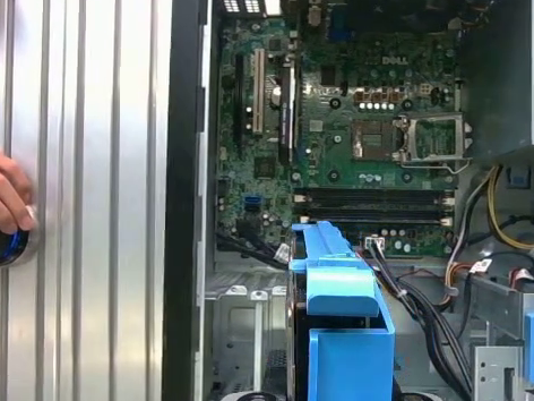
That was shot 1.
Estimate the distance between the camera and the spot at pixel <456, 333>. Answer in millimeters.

approximately 391mm

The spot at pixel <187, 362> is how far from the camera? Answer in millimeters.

approximately 310mm

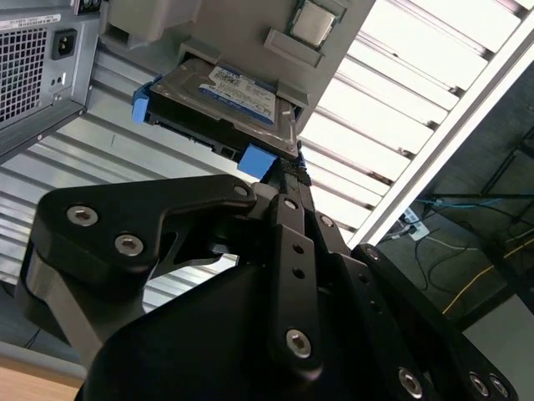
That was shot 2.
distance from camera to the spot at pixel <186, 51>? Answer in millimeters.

approximately 291mm

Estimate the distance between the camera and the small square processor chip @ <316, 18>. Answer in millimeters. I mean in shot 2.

approximately 294mm

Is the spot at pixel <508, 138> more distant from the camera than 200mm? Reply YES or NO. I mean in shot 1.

YES

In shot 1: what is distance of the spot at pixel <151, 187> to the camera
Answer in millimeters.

approximately 494mm

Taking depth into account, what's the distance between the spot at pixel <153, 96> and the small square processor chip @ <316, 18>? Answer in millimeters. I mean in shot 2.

approximately 179mm

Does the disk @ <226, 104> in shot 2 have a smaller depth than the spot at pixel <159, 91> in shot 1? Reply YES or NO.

YES

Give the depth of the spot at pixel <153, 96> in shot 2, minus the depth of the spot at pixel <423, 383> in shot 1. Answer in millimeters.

-265mm

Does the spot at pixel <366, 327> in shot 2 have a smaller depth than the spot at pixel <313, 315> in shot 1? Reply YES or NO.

YES

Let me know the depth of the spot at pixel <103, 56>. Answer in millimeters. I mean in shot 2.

approximately 336mm

